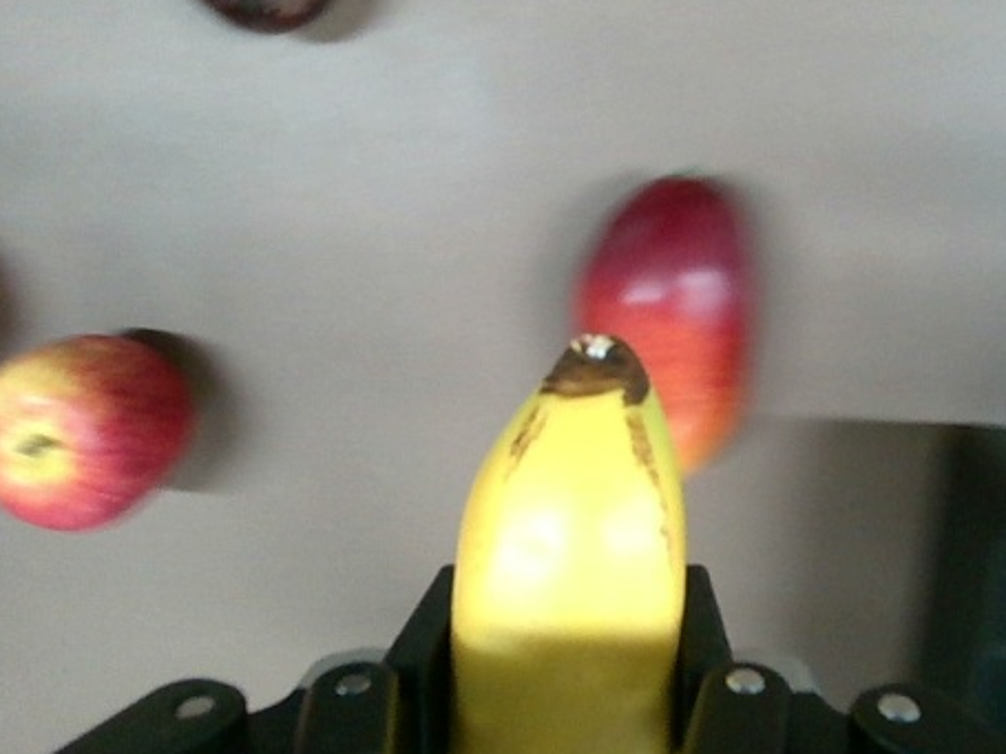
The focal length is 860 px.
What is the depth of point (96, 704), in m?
0.420
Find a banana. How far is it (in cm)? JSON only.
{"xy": [569, 556], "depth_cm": 12.3}
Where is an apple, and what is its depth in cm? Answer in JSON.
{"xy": [82, 419], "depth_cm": 32.1}
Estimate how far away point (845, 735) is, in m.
0.112
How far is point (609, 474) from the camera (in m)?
0.124
